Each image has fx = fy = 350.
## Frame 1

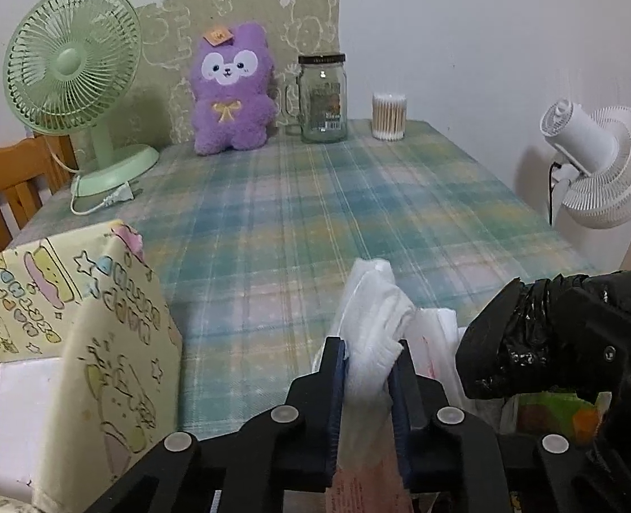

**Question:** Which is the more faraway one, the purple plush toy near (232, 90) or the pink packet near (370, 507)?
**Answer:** the purple plush toy

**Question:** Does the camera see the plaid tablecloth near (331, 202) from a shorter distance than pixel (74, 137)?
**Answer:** yes

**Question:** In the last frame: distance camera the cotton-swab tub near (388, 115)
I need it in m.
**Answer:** 0.506 m

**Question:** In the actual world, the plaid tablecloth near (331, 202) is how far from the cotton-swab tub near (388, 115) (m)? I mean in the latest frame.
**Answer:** 0.237 m

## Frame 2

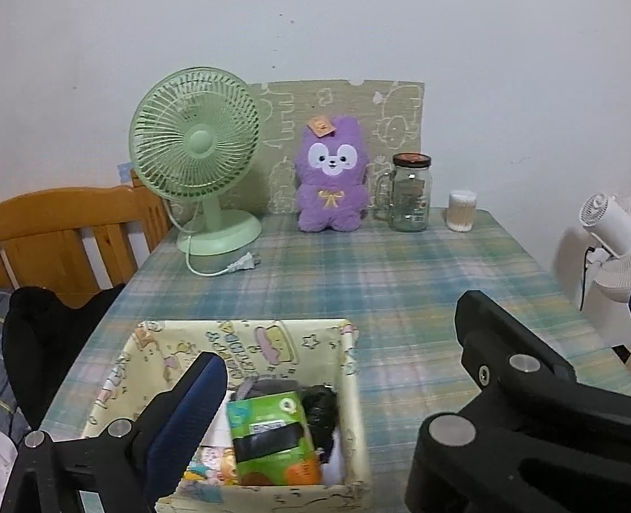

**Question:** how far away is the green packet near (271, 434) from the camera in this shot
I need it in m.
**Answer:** 0.212 m

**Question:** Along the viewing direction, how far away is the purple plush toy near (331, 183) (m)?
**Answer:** 0.622 m

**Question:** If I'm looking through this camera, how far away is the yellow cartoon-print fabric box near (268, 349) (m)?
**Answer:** 0.293 m

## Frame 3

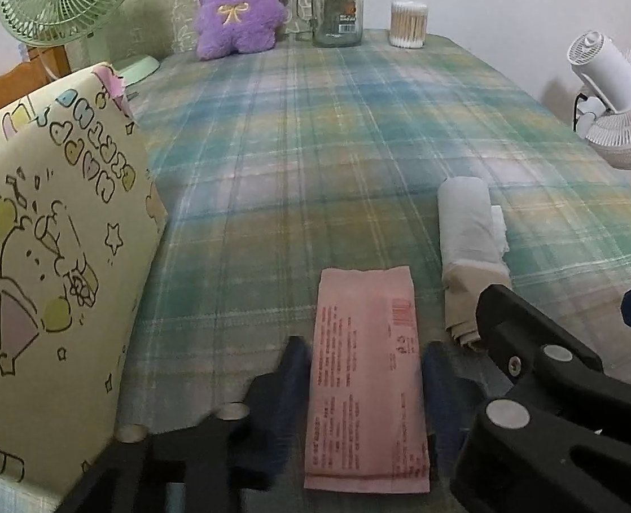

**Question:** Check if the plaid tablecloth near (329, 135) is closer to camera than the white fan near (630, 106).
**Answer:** yes

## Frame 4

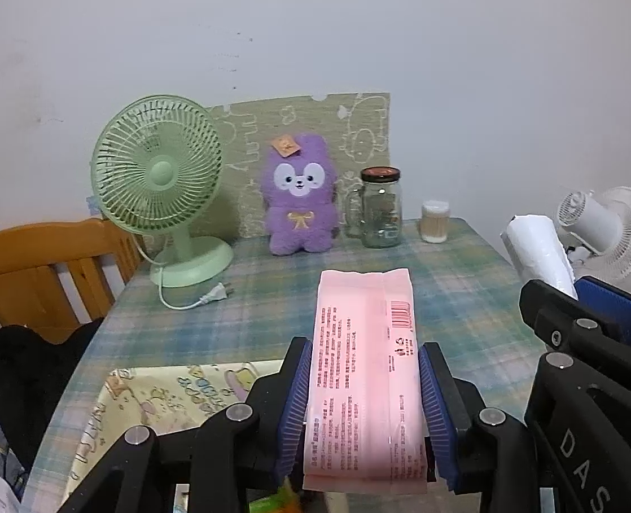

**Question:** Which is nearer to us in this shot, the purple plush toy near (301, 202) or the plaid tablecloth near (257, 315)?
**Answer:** the plaid tablecloth

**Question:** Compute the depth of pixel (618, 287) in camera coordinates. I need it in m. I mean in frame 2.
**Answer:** 0.564 m

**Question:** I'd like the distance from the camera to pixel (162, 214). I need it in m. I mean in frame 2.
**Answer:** 0.719 m

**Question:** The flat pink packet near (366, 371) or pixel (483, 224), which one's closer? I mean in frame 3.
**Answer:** the flat pink packet near (366, 371)

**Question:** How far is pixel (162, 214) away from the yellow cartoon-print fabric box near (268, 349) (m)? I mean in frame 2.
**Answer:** 0.551 m

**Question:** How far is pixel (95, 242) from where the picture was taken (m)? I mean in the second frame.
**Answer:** 0.778 m

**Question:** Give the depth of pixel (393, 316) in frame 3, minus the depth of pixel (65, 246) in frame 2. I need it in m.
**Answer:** -0.639 m

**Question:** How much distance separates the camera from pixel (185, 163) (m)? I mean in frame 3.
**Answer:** 0.233 m

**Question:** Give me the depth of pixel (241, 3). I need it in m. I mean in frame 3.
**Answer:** 0.389 m

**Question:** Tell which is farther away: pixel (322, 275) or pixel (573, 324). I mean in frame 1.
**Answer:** pixel (322, 275)

